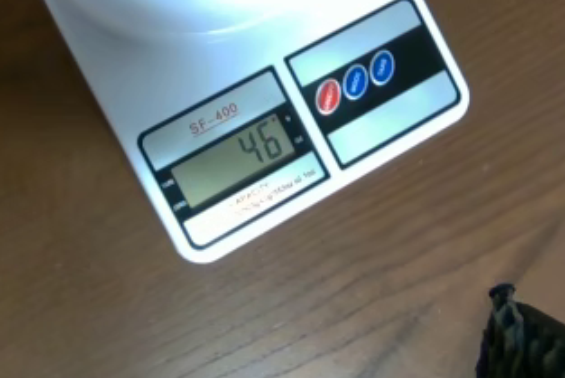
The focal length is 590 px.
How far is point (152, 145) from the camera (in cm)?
24.7
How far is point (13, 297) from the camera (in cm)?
25.2
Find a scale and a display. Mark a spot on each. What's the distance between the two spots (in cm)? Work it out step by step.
Scale: at (271, 73), depth ≈ 25.6 cm
Display: at (260, 147), depth ≈ 25.4 cm
Difference across the image ≈ 3.3 cm
Depth difference = 25.6 − 25.4 = 0.2 cm
Distance = √(difference across the image² + depth difference²) = √(3.3² + 0.2²) = 3.3 cm
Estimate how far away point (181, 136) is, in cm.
24.9
